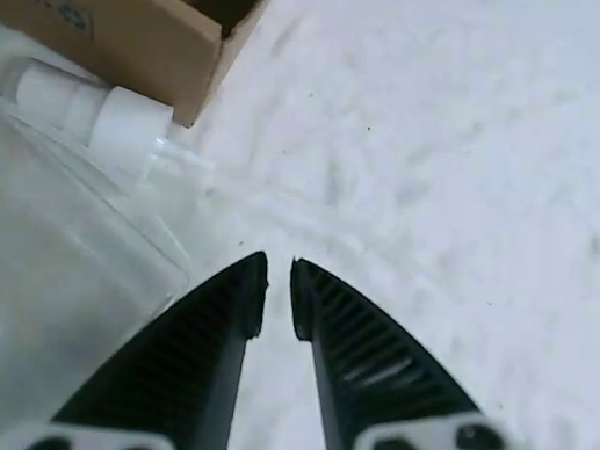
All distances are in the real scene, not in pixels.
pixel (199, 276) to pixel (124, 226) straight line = 27 mm
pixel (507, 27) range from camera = 230 mm
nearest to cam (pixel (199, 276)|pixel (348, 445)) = pixel (348, 445)
